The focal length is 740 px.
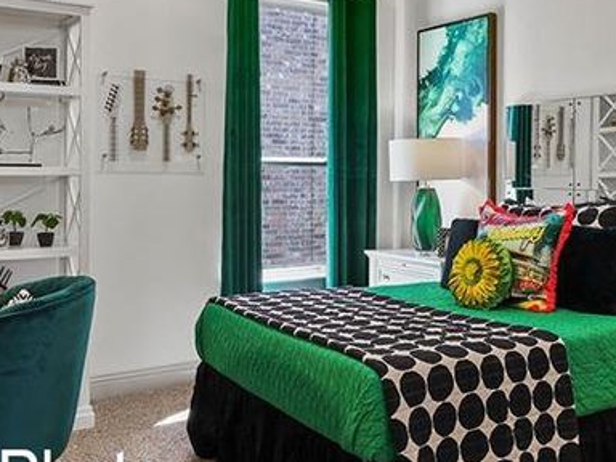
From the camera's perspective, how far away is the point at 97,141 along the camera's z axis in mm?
4086

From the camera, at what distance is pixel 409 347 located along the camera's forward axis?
2350 mm

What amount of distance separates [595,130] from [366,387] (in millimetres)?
2299

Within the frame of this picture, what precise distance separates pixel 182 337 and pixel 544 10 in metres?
2.81

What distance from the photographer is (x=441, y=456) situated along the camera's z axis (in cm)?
219

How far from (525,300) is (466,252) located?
0.31m

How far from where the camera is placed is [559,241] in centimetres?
301

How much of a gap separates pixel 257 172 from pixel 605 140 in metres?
1.97

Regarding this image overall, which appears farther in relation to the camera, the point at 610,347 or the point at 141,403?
the point at 141,403

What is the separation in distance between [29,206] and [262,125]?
1.51m

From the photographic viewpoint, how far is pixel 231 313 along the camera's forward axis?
3.01 metres

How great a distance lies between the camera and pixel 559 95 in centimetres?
403

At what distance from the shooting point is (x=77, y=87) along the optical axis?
3677 mm

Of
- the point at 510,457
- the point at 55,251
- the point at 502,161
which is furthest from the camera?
the point at 502,161

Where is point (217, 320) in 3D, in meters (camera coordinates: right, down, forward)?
(-0.37, 0.36, 3.09)

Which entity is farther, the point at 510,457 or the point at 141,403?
the point at 141,403

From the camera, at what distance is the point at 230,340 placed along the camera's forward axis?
2.94 m

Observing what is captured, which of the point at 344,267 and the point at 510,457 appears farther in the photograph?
the point at 344,267

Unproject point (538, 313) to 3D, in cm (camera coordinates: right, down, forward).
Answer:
(90, 32, 293)

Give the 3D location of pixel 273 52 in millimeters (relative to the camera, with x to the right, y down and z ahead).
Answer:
(-224, -1166, 4739)

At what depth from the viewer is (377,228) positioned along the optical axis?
5055mm

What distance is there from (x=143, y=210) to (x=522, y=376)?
2560mm

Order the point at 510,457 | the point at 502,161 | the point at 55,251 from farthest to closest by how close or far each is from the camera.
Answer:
the point at 502,161
the point at 55,251
the point at 510,457
